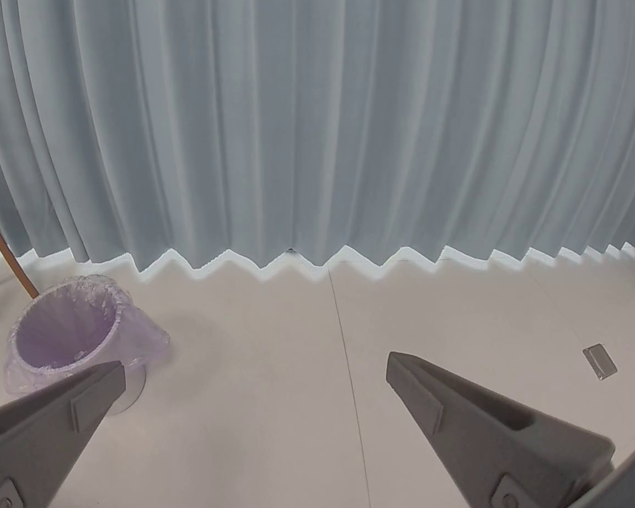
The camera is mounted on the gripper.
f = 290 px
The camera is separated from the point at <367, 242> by 89.9 centimetres.
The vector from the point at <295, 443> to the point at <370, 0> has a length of 93.2 centimetres.
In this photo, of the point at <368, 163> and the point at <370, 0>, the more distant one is the point at <368, 163>.
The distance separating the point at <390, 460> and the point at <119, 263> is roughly 96.5 centimetres.
